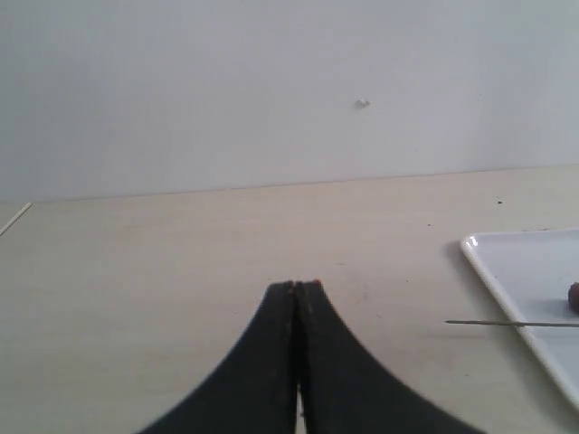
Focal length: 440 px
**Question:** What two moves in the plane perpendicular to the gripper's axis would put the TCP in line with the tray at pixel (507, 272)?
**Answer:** Right by 0.230 m, down by 0.170 m.

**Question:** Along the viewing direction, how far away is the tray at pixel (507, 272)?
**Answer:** About 0.475 m.

